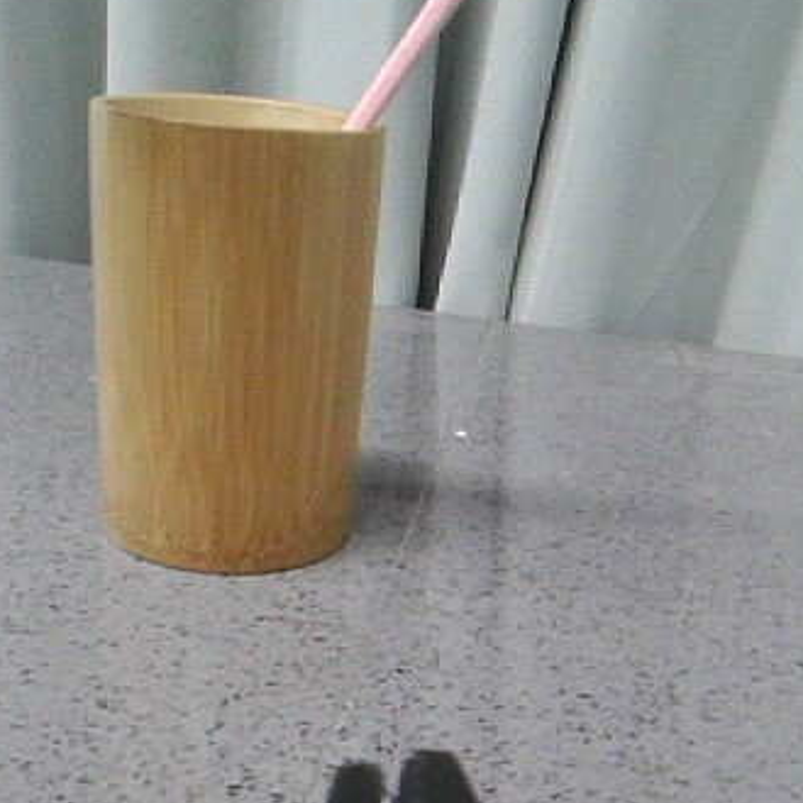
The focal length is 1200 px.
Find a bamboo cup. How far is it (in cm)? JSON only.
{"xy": [235, 330], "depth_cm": 32.2}
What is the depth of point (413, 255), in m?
0.681
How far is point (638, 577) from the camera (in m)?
0.380
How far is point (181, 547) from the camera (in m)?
0.351
